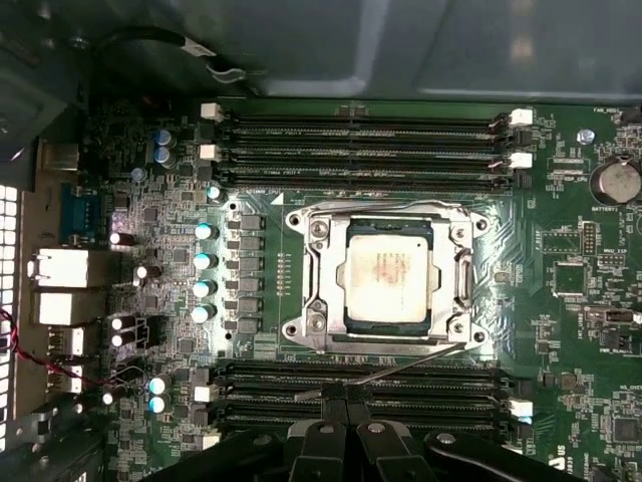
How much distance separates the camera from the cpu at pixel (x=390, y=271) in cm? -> 19.2cm
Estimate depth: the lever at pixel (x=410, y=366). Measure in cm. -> 19.7cm
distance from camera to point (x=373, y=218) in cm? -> 19.6cm
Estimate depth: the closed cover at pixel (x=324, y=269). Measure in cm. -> 19.6cm
